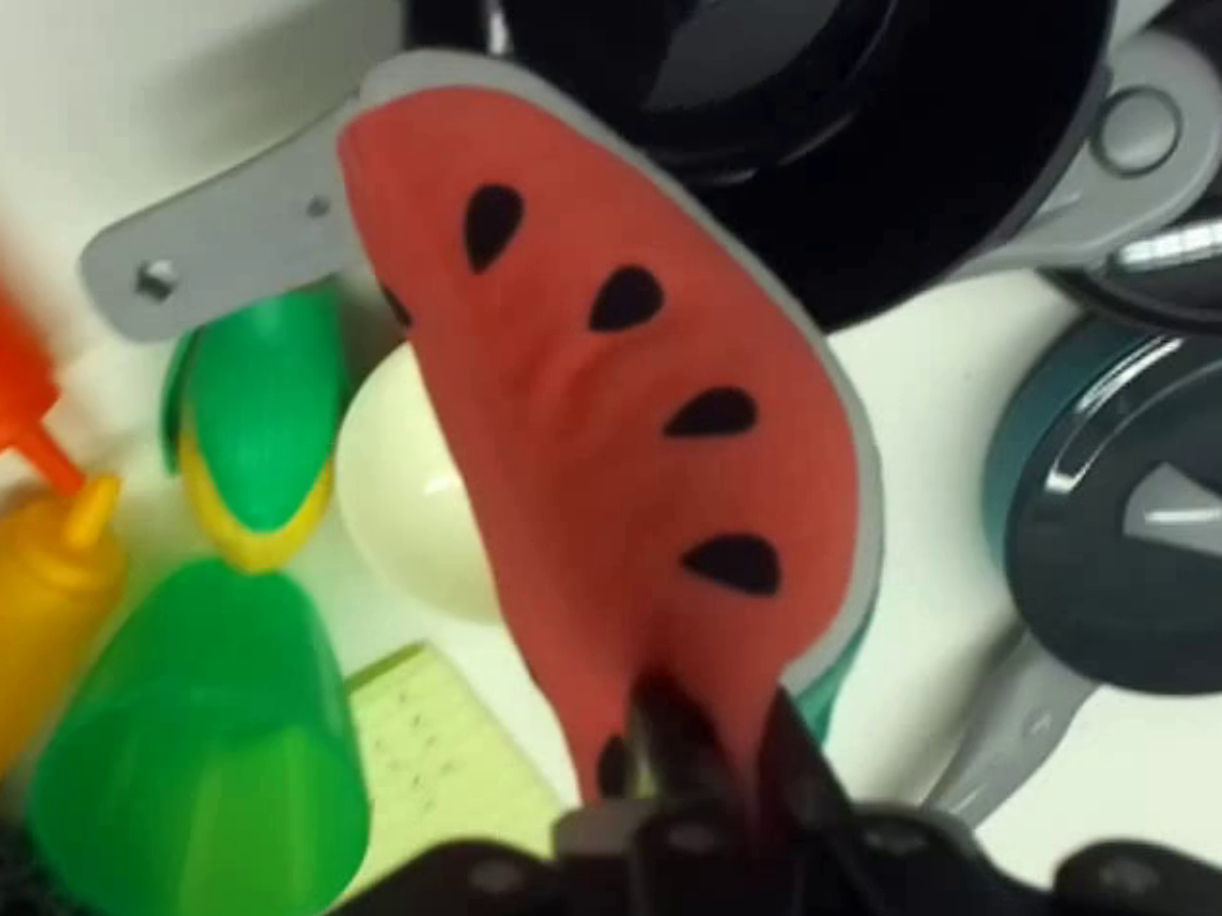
[request] If the plushie tows the green cup behind it, which way is the pair heading in the image, left or right?
[reply] Right
[request] Which direction would be a mistaken instruction for sliding from the plushie over to the green cup in this image, left or right?
[reply] Right
[request] Suppose you tipped the photo onto its side so its top edge faced right. Which of the green cup or the plushie would sit nearer the left edge?
[reply] The green cup
[request] Judging sizes from this photo as if everything were the same distance away, would you overestimate or underestimate the size of the green cup relative to the plushie?
[reply] Underestimate
[request] If you ran a tape measure from the lens to each object, which of the plushie or the green cup would give the smaller reading?
[reply] The plushie
